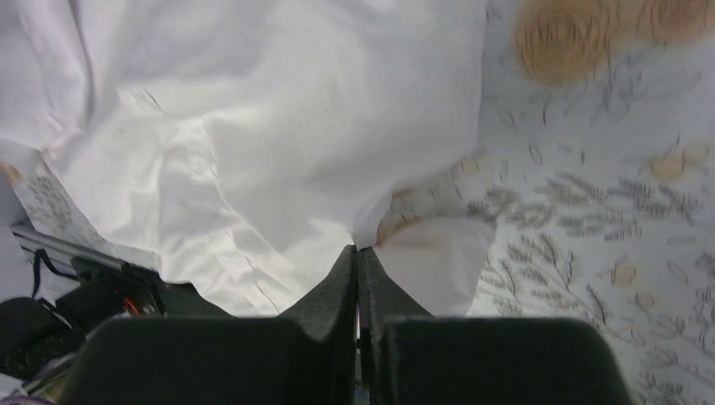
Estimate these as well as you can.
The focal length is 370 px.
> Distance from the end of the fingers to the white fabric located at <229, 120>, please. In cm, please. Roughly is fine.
16 cm
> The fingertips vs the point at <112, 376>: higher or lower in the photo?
higher
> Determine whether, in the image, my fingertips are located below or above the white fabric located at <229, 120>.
below
